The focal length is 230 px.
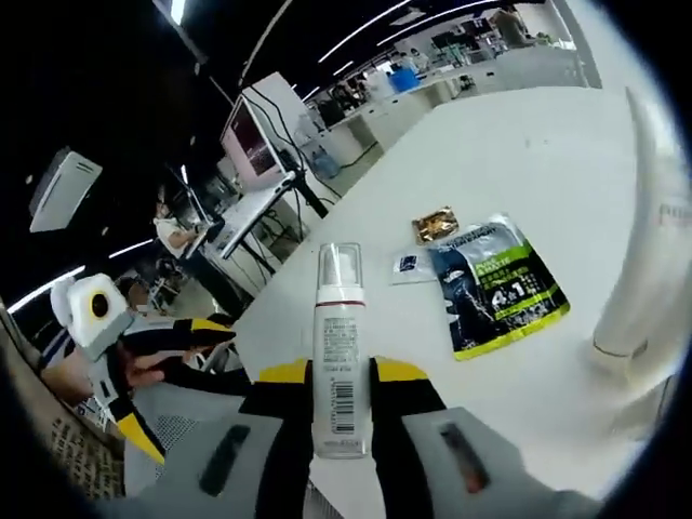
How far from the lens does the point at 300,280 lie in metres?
0.42

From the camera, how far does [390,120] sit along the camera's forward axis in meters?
2.33

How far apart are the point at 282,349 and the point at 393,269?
197mm

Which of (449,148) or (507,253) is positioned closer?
(507,253)

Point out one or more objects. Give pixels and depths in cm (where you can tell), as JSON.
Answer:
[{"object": "tall white tube", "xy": [655, 249]}, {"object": "white pump bottle", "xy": [341, 351], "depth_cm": 10.2}, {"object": "white table", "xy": [518, 141], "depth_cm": 30.5}, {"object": "flat dark-and-green sachet", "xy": [500, 295], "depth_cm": 17.5}]

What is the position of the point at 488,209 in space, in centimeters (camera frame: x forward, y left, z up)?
(25.7, -19.4, 6.6)

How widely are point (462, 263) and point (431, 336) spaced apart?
90mm

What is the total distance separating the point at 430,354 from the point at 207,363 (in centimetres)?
108.7

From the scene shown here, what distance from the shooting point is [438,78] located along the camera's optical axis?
1.75m

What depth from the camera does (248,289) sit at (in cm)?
173.0

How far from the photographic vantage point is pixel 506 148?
1.031 ft

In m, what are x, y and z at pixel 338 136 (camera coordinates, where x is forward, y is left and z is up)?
(3.197, 0.078, 1.897)

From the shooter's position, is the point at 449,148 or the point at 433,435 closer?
the point at 433,435

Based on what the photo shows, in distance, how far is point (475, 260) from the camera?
21.9 centimetres

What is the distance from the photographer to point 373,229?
390 millimetres

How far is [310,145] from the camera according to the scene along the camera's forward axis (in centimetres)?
364.4

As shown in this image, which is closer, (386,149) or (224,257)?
(224,257)

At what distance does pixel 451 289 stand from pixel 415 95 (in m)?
2.59
